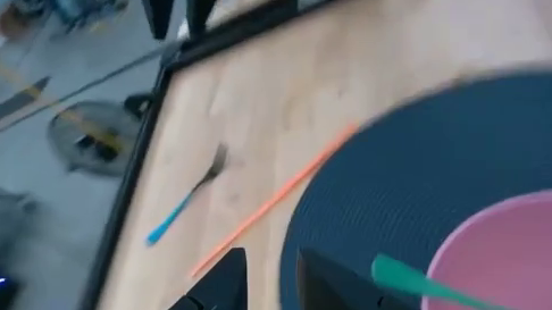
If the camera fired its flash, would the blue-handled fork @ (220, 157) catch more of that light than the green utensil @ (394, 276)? No.
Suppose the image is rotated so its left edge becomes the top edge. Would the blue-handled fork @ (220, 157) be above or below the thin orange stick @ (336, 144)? Above.
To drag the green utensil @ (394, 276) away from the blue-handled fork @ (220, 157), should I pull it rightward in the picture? Yes.
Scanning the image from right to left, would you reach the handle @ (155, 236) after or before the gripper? After.
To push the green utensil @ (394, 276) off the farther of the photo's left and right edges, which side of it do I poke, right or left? Right.
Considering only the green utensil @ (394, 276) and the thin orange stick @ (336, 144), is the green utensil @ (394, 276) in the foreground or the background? The foreground.
